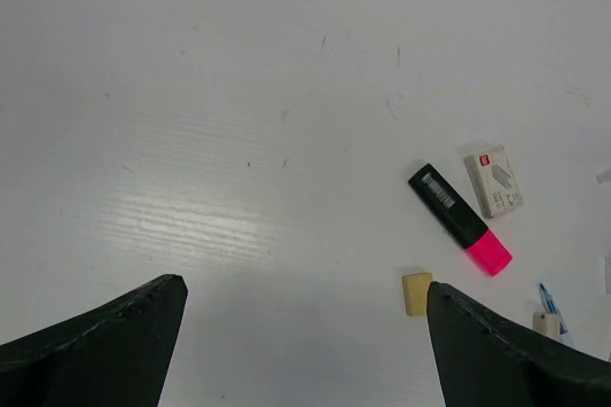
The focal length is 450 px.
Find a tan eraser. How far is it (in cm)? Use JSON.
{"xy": [416, 284], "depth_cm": 35.3}
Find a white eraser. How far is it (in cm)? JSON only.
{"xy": [490, 171], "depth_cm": 36.6}
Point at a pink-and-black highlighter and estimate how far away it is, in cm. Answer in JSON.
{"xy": [439, 196], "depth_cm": 35.9}
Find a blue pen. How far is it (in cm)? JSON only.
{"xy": [546, 297], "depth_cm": 38.4}
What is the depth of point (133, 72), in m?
0.336
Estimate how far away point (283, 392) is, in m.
0.342
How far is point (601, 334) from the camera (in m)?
0.393
